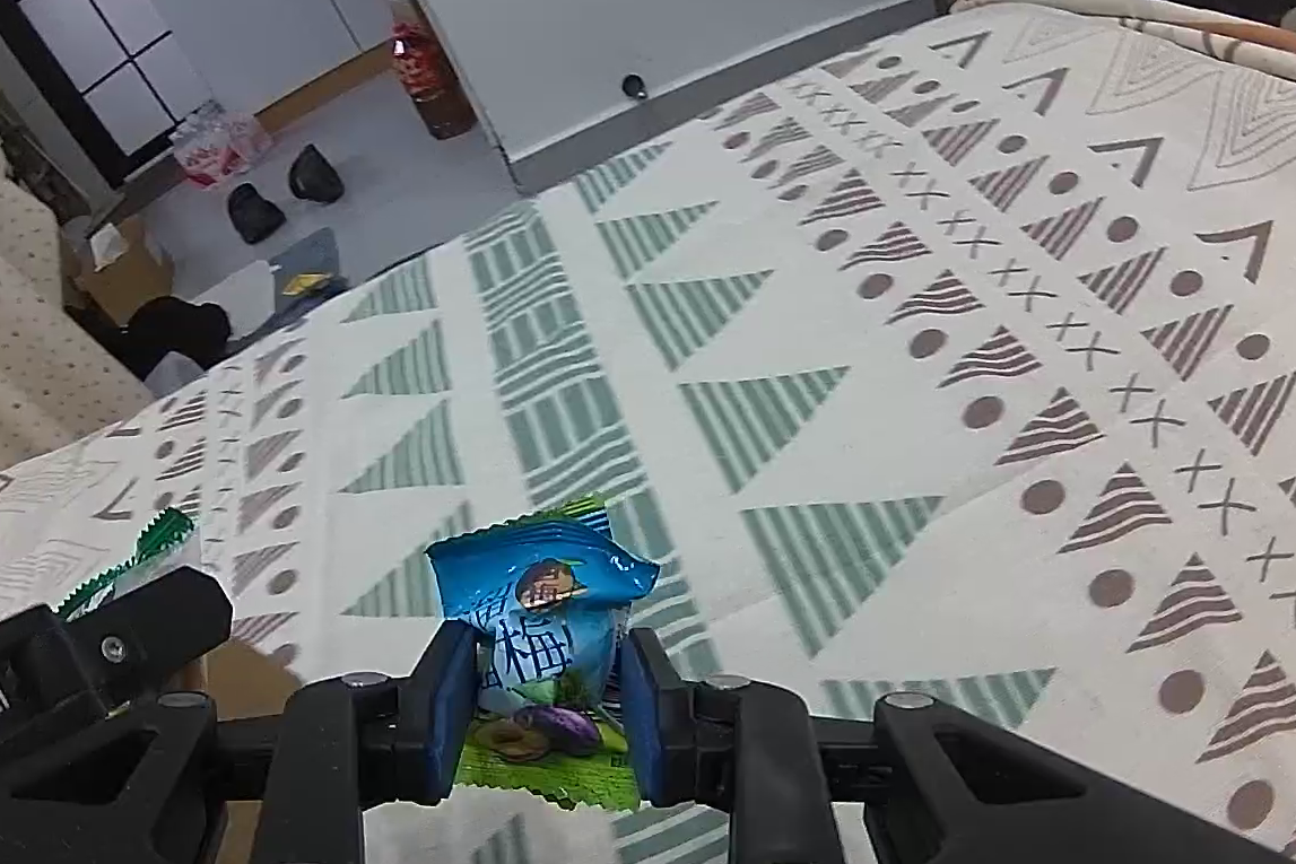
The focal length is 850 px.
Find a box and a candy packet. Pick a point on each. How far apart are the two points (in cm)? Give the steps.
Box: at (139, 275), depth ≈ 189.2 cm
Candy packet: at (547, 585), depth ≈ 14.1 cm
Gap in the image plane ≈ 110.1 cm
Depth gap = 189.2 − 14.1 = 175.1 cm
Straight-line distance = √(gap in the image plane² + depth gap²) = √(110.1² + 175.1²) = 206.8 cm
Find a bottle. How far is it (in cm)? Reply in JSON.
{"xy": [409, 55], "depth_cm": 174.5}
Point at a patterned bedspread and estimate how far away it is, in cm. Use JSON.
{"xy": [999, 366], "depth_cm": 31.9}
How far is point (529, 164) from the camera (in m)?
1.551
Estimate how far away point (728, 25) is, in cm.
141.6
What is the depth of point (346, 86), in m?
2.486
